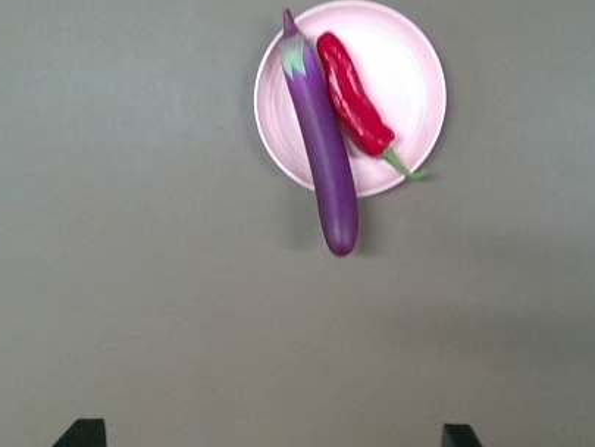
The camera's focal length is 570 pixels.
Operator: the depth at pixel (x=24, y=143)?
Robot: 0.65 m from the camera.
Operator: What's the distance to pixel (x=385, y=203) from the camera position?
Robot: Its depth is about 0.63 m.
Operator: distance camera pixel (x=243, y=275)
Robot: That's 0.65 m.
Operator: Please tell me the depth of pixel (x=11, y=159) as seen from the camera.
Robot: Approximately 0.66 m.
